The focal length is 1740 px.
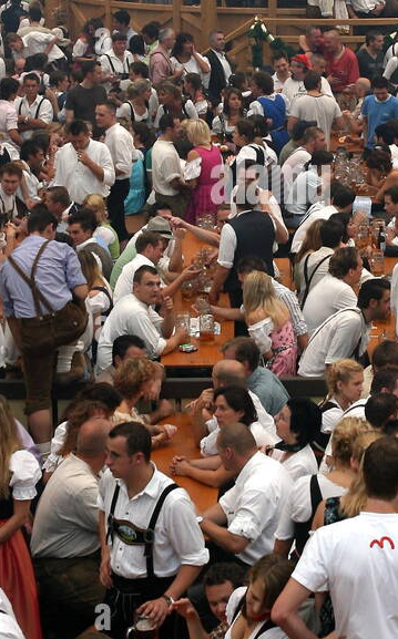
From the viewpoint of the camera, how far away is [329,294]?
8180mm

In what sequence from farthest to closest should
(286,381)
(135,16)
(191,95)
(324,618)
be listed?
(135,16) → (191,95) → (286,381) → (324,618)

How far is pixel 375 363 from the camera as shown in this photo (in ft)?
24.3

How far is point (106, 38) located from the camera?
615 inches

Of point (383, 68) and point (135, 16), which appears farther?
point (135, 16)

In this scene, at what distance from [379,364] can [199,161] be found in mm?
3410

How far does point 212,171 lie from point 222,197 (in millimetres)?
179

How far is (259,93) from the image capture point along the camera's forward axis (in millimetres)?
12772

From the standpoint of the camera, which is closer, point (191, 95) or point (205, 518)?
point (205, 518)

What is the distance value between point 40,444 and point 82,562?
1896 millimetres

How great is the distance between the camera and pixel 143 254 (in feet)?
27.9

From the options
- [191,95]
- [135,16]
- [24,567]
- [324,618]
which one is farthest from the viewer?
[135,16]

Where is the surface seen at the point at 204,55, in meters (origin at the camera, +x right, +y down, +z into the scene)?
(0.05, -2.36, 15.52)

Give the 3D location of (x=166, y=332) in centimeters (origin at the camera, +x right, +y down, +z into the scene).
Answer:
(-16, 7, 885)

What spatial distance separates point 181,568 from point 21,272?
2466 millimetres

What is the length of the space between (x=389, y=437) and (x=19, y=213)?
5.77 m

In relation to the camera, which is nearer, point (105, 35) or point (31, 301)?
point (31, 301)

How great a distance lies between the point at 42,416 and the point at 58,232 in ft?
3.00

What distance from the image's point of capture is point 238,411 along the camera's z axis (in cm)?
652

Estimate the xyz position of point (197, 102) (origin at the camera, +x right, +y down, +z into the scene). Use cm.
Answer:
(-1, -162, 1293)

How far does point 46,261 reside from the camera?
26.9 ft

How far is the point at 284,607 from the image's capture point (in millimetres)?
4873

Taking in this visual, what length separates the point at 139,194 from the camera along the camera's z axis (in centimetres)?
1137
